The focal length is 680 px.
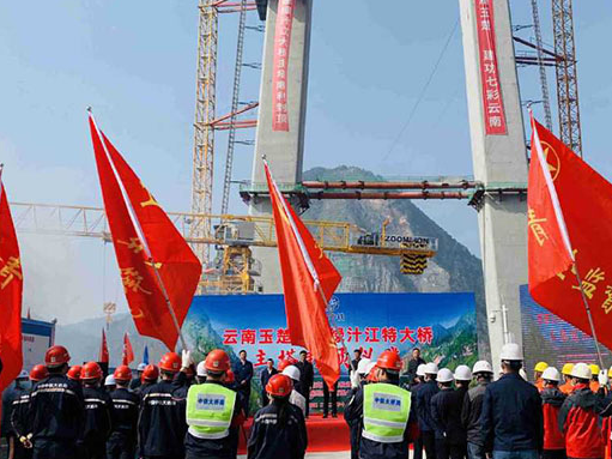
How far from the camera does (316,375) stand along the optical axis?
23233mm

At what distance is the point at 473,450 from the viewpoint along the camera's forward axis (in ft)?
24.5

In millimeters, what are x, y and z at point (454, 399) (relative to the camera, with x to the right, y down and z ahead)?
(1952, 2229, 8861)

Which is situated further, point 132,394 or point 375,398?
point 132,394

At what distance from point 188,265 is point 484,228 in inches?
1102

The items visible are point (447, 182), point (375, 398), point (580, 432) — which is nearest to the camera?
point (375, 398)

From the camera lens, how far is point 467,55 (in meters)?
34.4

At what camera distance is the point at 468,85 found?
34.5 meters

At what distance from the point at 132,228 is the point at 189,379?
6.58 feet

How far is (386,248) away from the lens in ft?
135

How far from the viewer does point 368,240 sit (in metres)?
41.7

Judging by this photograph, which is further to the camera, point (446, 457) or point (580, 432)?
point (446, 457)

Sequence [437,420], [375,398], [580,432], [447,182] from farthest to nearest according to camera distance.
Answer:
[447,182] → [437,420] → [580,432] → [375,398]

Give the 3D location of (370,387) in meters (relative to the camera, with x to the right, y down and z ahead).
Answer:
(0.57, 1.37, 5.90)

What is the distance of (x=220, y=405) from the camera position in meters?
6.10

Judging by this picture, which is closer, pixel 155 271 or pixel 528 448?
pixel 528 448

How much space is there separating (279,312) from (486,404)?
16.3 meters

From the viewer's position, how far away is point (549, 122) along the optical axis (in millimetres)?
50330

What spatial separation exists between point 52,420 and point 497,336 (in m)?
28.4

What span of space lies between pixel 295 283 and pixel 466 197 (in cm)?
2835

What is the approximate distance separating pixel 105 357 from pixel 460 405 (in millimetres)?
11480

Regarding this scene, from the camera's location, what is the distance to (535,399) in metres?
6.40

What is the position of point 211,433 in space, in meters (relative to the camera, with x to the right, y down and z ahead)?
(-0.82, 1.78, 6.05)
